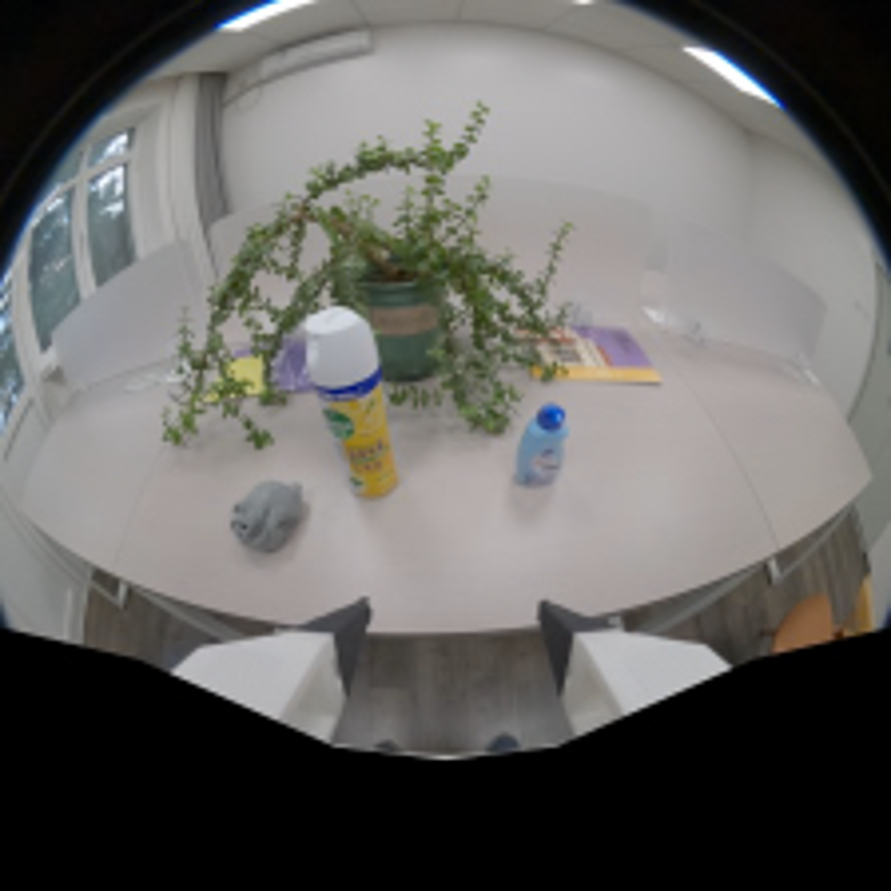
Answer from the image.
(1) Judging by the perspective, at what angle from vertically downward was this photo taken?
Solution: 43 degrees
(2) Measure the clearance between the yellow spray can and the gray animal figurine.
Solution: 0.056m
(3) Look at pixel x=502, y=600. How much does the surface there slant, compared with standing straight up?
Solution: 90 degrees
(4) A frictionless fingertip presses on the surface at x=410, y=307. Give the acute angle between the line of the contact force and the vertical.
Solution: 84 degrees
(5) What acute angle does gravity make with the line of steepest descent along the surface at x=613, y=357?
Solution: 88 degrees
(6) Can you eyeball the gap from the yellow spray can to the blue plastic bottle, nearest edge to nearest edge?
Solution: 0.134m
